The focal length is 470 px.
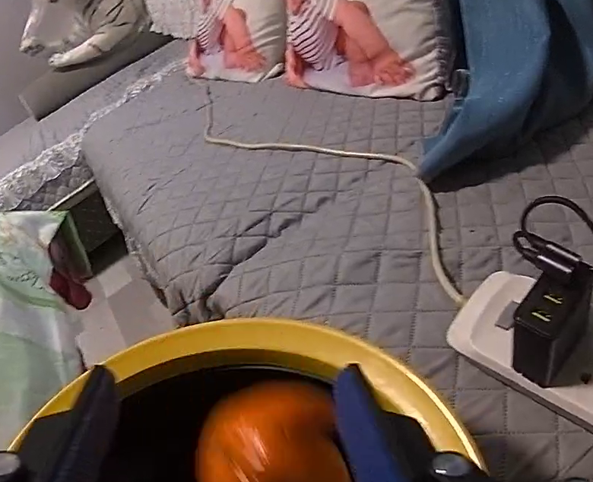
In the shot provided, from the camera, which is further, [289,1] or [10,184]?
[10,184]

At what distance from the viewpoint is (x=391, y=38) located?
67.0cm

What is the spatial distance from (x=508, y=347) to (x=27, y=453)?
288 millimetres

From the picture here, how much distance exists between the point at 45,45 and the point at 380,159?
181.4 centimetres

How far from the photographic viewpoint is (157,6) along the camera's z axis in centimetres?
182.4

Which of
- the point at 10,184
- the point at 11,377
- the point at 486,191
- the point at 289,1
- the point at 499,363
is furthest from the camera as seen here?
the point at 10,184

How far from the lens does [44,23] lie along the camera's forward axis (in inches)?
65.09

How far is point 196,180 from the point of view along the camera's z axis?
2.232 feet

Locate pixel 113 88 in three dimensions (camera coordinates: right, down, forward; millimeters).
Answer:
(-654, -567, 1554)

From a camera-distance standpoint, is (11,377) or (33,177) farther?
(33,177)

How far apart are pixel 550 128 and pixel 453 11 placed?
26.3 cm

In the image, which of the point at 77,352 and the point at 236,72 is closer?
the point at 77,352

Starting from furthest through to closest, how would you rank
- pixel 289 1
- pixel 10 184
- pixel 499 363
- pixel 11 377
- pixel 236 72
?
pixel 10 184 > pixel 236 72 > pixel 289 1 > pixel 11 377 > pixel 499 363

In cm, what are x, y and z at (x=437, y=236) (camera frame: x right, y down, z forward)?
(13.1, -0.4, 42.1)

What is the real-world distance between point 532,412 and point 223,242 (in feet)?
1.249

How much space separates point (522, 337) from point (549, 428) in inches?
2.89

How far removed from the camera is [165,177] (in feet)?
2.391

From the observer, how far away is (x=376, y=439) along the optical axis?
90 millimetres

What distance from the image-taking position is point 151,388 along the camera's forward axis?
264mm

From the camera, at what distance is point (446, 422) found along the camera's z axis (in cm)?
18.5

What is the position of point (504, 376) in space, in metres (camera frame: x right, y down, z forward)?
(0.140, 0.087, 0.278)

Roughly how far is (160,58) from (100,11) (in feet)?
1.577

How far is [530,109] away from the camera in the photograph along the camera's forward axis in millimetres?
458
